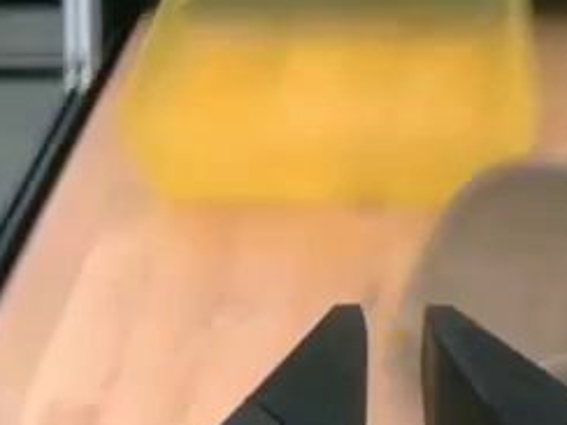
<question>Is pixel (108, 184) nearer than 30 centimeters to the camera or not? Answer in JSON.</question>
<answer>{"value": false}</answer>
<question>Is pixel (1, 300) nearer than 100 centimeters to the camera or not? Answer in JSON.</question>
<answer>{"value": true}</answer>
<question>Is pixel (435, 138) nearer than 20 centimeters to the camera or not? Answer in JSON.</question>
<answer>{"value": false}</answer>
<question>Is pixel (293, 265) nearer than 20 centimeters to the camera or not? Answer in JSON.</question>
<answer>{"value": false}</answer>
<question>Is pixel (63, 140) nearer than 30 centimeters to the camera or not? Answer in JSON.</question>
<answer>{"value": false}</answer>
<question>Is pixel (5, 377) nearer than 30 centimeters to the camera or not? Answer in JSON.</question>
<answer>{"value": false}</answer>
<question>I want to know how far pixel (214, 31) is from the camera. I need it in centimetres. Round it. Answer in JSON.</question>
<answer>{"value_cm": 63}</answer>
